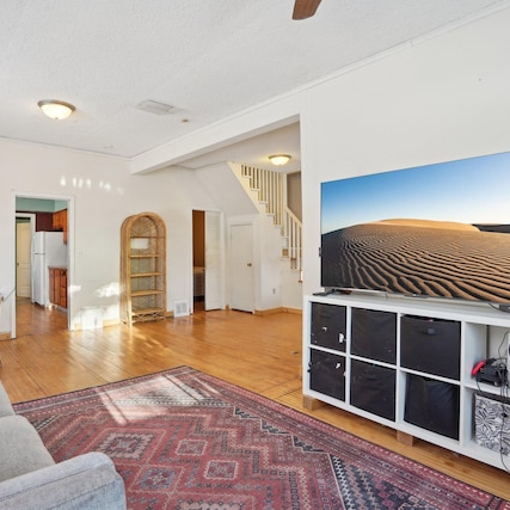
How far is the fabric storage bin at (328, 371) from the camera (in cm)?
266.6
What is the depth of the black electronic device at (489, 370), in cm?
198.1
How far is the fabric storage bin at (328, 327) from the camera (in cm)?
265.6
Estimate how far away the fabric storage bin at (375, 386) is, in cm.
240.0
